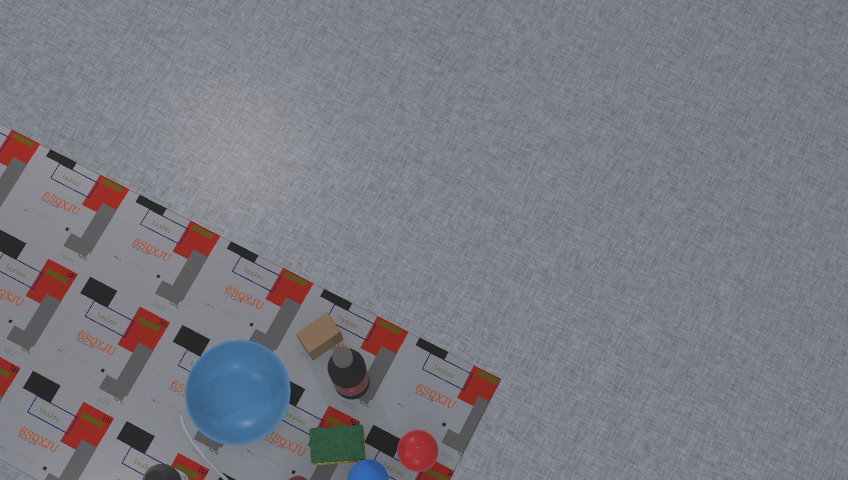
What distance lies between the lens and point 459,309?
3187mm

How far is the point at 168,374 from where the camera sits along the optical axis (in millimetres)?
2192

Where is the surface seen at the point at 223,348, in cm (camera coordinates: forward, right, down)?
(214.8, -33.1, 17.9)

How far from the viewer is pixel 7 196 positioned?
2280 millimetres

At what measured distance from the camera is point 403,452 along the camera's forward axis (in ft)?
6.885

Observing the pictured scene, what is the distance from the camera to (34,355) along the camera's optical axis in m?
2.203

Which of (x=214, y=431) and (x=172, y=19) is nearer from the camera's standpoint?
(x=214, y=431)

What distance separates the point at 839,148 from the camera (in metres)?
3.290

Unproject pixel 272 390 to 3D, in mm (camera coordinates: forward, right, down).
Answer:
(2173, -253, 251)

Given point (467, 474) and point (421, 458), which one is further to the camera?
point (467, 474)

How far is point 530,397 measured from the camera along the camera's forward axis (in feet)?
10.257

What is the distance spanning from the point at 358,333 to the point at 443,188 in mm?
1113

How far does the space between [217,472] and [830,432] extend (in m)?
1.620

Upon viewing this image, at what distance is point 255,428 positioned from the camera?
2.150m

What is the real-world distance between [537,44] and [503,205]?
0.447m

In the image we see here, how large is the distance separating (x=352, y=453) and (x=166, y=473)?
0.984 ft

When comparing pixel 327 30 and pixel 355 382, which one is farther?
pixel 327 30
